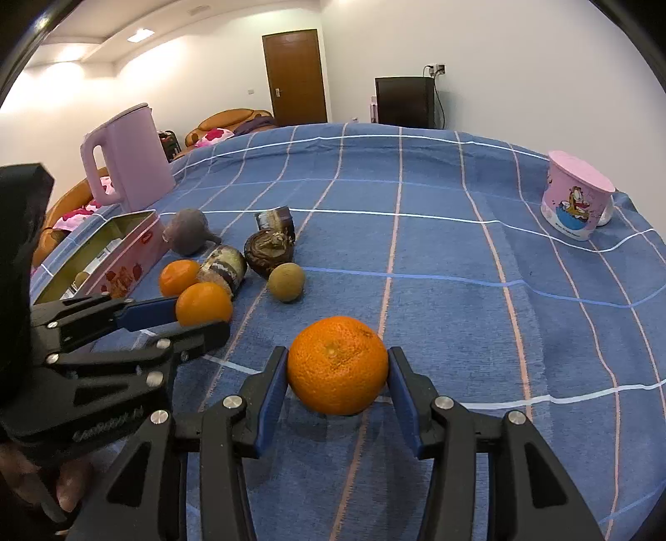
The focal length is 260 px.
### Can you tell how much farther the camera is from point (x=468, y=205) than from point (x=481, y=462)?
168 millimetres

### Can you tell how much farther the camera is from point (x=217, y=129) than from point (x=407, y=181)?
2470 millimetres

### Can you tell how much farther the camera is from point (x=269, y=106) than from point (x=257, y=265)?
3109 millimetres

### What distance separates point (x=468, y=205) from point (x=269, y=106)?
4315 millimetres

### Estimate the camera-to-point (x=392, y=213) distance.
250 millimetres

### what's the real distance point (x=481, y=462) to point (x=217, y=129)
3917 millimetres

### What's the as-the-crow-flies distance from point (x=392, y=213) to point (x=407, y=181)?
94 millimetres

